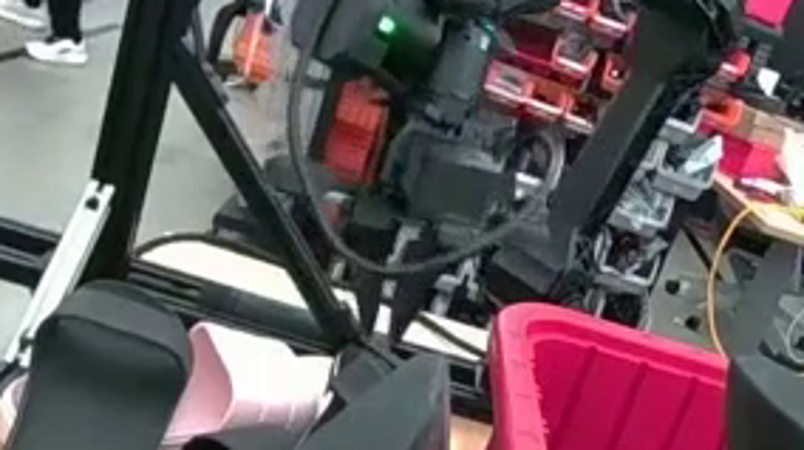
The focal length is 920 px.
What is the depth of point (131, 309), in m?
0.618
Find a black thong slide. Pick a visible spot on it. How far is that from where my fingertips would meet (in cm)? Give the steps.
Where the fingertips would meet: pixel (585, 390), depth ~ 10.9 cm
Black thong slide: pixel (111, 346), depth ~ 57.8 cm
Ahead = object depth - fingertip depth = 57.8 - 10.9 = 46.9 cm
Right of the fingertips ~ -25.4 cm
Down from the fingertips ~ 5.3 cm
Straight-line distance = sqrt(ahead**2 + right**2 + down**2) = sqrt(46.9**2 + (-25.4)**2 + 5.3**2) = 53.6 cm
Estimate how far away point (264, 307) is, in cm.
79.6
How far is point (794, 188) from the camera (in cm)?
262.5
